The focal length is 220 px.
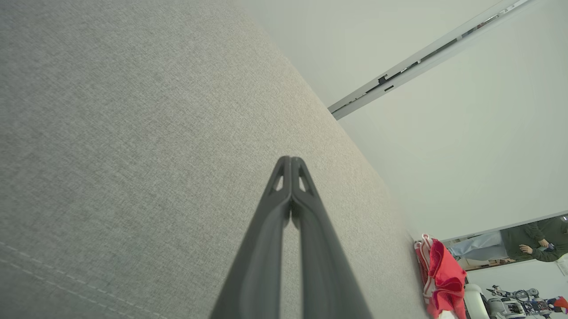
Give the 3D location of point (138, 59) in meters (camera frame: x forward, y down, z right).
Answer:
(0.188, -0.083, -0.129)

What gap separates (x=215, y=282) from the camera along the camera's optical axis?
0.176 m

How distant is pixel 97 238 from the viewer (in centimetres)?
13.5

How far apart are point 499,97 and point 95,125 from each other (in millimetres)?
1117

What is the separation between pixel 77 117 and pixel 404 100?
944mm

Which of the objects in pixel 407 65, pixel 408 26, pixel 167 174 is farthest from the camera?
pixel 407 65

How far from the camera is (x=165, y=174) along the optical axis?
0.172 meters

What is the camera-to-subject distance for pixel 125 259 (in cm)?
14.2

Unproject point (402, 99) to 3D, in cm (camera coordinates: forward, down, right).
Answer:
(83.9, -20.7, 46.3)

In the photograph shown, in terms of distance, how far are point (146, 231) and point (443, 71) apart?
0.961m

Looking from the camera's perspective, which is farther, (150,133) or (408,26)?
(408,26)

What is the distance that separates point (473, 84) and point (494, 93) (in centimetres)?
8.6

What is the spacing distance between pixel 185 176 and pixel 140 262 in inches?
2.72

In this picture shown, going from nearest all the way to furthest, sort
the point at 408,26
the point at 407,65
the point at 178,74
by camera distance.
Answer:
the point at 178,74 → the point at 408,26 → the point at 407,65

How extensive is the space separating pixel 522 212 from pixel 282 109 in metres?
1.404

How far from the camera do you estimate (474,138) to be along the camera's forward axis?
2.820ft

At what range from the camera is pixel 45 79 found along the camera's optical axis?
136 millimetres

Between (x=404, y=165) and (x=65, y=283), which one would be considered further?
(x=404, y=165)

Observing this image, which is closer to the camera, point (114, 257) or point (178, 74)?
point (114, 257)

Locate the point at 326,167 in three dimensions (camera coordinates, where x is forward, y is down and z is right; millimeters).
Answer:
(358, 25, 70)

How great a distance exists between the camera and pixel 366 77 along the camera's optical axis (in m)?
0.819

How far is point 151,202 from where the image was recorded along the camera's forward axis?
159 mm

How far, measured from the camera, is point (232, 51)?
30.0 centimetres
